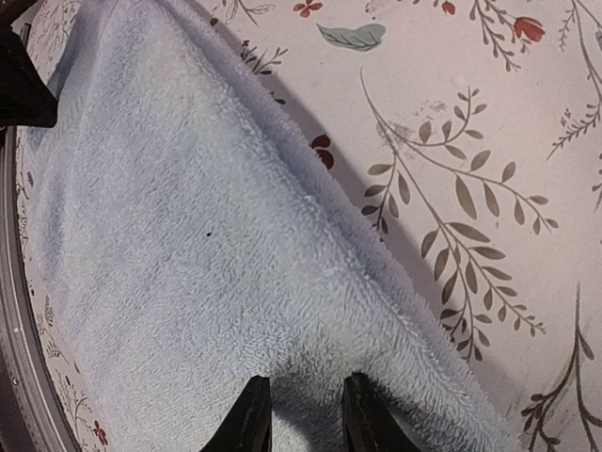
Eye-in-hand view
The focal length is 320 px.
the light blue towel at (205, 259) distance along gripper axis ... 4 centimetres.
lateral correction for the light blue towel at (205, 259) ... Left.
